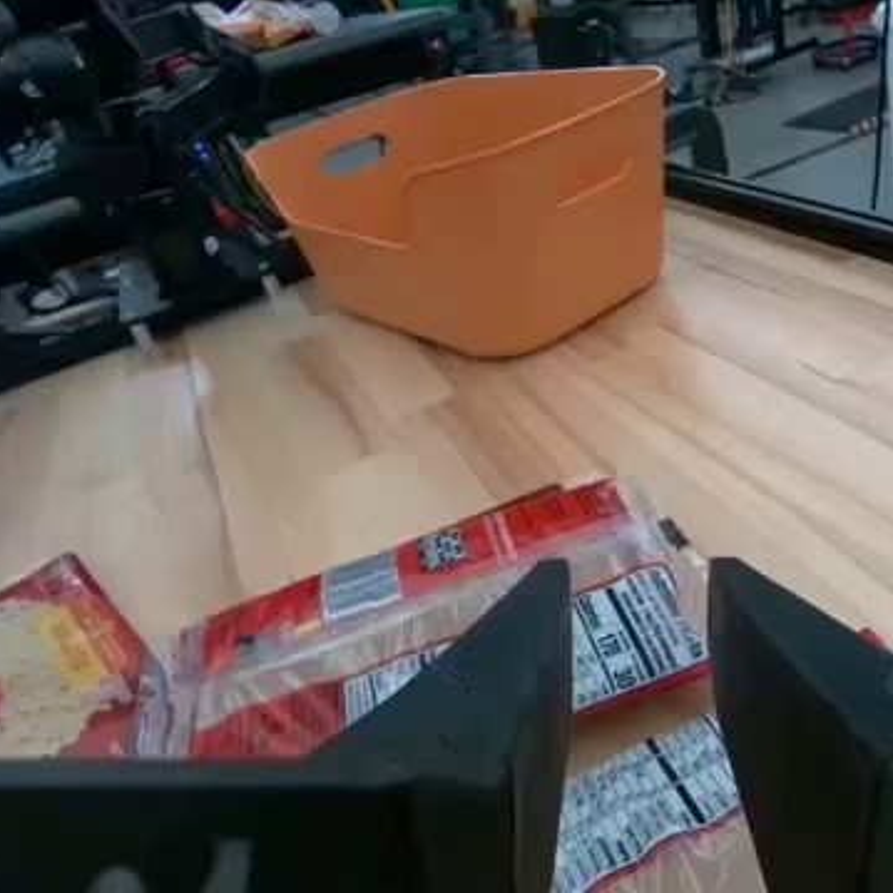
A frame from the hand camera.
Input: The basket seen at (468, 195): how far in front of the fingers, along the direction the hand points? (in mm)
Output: Approximately 340 millimetres
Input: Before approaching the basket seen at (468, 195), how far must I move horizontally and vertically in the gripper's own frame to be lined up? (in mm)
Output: 63 millimetres to the left, 33 millimetres up
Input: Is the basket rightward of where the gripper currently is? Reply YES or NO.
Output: NO
